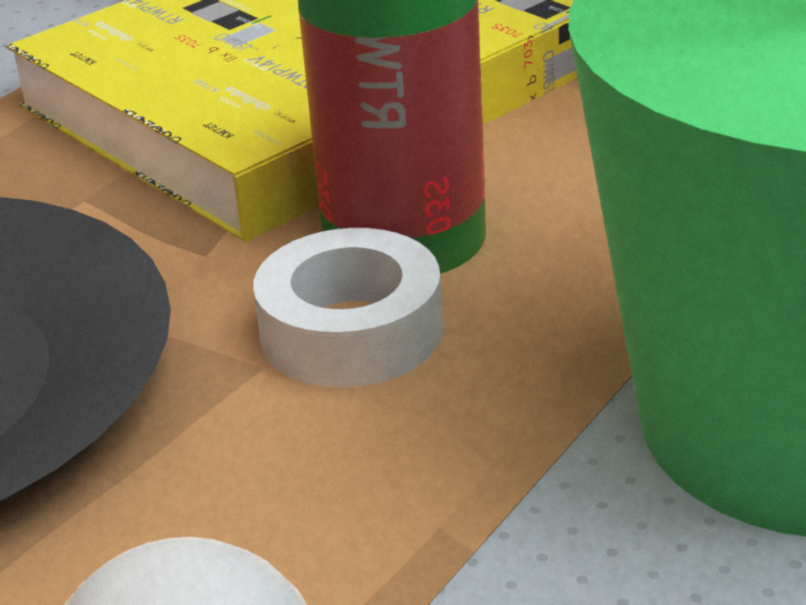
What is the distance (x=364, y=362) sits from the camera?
0.426m

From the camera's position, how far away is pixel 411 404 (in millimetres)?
422

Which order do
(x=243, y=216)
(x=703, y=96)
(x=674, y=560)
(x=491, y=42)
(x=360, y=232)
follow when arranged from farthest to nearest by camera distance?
1. (x=491, y=42)
2. (x=243, y=216)
3. (x=360, y=232)
4. (x=674, y=560)
5. (x=703, y=96)

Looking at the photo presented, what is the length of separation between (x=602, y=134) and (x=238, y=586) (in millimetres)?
125

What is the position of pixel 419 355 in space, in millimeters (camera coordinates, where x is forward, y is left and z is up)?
(435, -5, -15)

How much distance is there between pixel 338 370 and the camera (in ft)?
1.400

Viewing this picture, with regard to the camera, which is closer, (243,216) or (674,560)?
(674,560)

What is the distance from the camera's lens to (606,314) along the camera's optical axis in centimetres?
45.1

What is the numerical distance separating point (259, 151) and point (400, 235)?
2.51 inches

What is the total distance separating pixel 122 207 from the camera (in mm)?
519

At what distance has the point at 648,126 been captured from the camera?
1.036ft

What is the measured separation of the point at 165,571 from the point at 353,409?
0.135 m

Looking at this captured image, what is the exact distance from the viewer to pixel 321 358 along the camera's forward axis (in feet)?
1.396

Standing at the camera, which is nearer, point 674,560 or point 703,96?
point 703,96

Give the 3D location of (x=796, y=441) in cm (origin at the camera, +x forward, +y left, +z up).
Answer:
(34.9, -8.9, -3.1)

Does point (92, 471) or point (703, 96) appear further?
point (92, 471)

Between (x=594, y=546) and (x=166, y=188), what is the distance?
22.1 cm

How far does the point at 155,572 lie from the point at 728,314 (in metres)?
0.133

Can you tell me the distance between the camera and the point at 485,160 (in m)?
0.531

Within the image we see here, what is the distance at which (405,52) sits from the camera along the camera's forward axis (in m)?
0.430

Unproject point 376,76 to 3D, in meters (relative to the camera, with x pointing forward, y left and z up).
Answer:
(0.434, 0.007, 0.063)

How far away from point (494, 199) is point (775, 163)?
21.4cm

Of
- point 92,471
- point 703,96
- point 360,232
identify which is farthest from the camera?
point 360,232
